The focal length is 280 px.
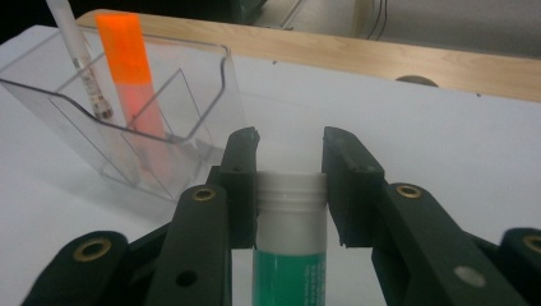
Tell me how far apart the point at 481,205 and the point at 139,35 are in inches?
9.79

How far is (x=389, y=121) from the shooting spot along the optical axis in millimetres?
244

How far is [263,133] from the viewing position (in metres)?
0.249

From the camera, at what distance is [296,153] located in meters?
0.232

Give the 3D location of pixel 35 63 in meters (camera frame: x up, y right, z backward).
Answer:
(0.057, -0.149, -0.175)

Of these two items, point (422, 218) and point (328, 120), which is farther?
point (328, 120)

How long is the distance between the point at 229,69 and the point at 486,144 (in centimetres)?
21.1

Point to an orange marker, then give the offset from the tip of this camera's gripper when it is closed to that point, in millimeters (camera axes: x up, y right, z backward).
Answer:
(132, 77), offset (54, -95, -60)

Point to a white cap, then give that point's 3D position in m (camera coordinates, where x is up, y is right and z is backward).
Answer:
(290, 246), at (-0.030, 0.006, -0.088)

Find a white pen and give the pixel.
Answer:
(79, 56)

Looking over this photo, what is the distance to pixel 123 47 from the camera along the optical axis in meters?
0.163

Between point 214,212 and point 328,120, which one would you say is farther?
point 328,120

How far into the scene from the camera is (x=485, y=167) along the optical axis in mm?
207

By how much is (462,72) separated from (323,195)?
0.307 metres

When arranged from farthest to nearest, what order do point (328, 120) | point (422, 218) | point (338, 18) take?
point (338, 18), point (328, 120), point (422, 218)

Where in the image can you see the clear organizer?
[137, 115]

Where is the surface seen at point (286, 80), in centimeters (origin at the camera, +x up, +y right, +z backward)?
(7.5, 1.7, -28.9)

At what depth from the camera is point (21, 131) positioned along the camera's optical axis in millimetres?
280

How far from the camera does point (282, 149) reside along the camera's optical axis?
23.6 centimetres

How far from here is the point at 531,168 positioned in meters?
0.203
